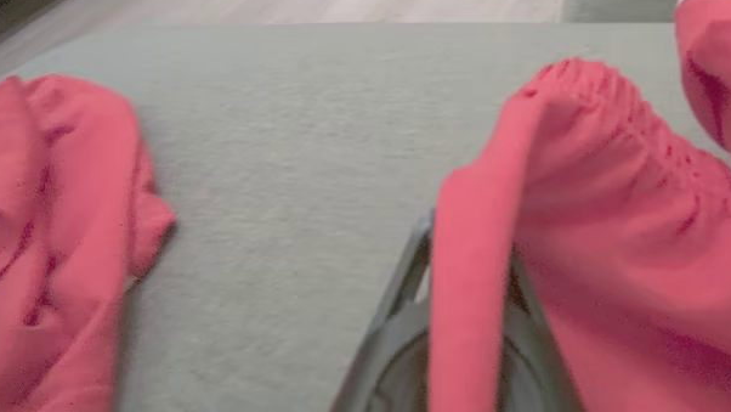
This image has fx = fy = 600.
Taking depth into account, the spot at <30, 272> and the spot at <392, 230> are 126 mm apart.
Along the camera's viewing axis, the spot at <289, 27> is 405 mm out.
The Euclidean distance from the spot at <289, 27> to the spot at <233, 396> measures 279 mm.
Between the spot at <30, 272> and the spot at <71, 161>, the greater distance from the camera belongs to the spot at <71, 161>.
Looking through the camera, the spot at <100, 225> is about 240 mm away.
Along the camera's viewing axis, the spot at <233, 396> is 187 mm out.
A string stretched from the spot at <211, 18> to the spot at <71, 161> would measure 1254 mm.
For the spot at <392, 230> versus the spot at <211, 18>, closer to the camera is the spot at <392, 230>.
